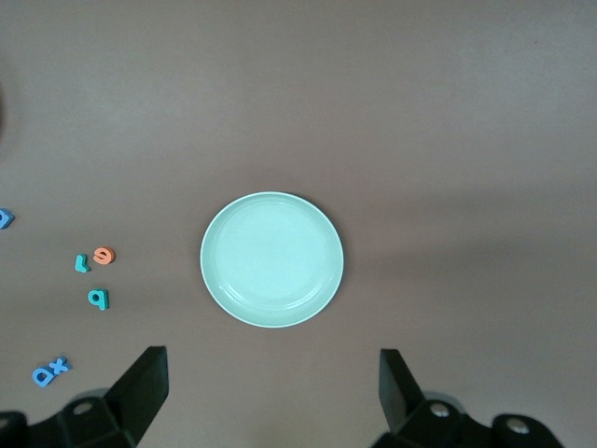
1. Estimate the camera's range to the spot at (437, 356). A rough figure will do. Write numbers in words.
Twenty-two inches
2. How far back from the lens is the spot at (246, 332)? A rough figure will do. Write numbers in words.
Twenty-two inches
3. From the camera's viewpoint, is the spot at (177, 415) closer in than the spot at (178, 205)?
No
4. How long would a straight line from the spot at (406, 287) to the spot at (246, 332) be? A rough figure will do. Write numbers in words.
Ten inches
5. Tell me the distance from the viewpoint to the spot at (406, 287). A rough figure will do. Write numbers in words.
Twenty-one inches
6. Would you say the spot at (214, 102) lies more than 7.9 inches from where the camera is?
Yes
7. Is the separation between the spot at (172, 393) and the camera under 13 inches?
No
